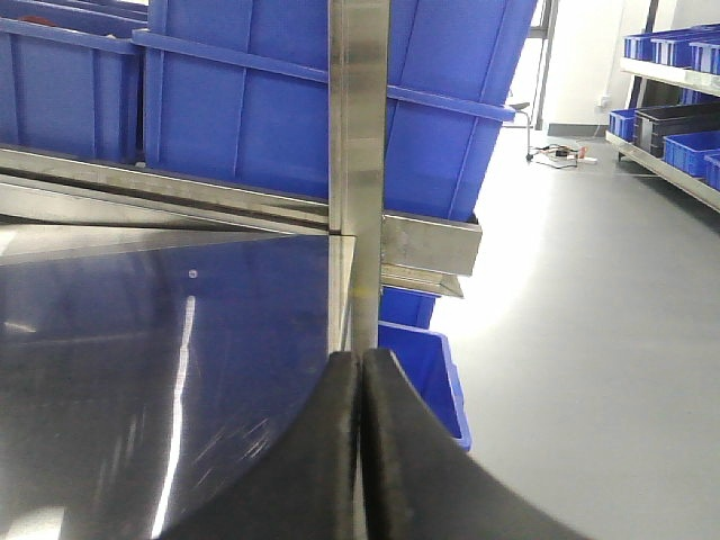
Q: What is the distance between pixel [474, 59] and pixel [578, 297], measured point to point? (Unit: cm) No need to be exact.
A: 178 centimeters
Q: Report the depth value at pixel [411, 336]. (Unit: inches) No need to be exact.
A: 49 inches
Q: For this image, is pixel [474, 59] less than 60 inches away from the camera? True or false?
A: true
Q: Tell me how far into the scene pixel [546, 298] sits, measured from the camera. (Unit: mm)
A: 2227 millimeters
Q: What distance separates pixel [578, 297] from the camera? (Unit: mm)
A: 2246 millimeters
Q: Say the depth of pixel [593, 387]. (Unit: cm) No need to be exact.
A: 169 centimeters
